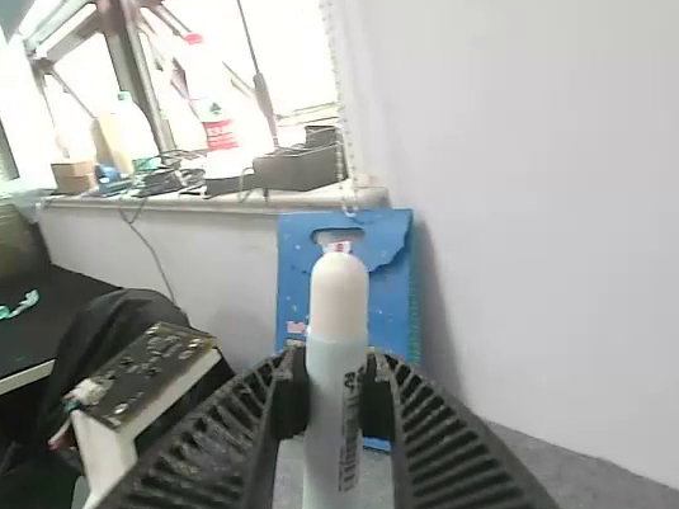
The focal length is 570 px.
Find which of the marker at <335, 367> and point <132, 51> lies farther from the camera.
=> Point <132, 51> is more distant.
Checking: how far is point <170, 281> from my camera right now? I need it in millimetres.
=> Roughly 1152 millimetres.
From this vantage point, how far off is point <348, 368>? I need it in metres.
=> Depth: 0.12 metres.
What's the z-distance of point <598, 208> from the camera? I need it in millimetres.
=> Somewhere near 481 millimetres.
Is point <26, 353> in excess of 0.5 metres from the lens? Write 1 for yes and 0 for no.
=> 1
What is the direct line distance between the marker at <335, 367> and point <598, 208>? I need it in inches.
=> Looks like 17 inches.
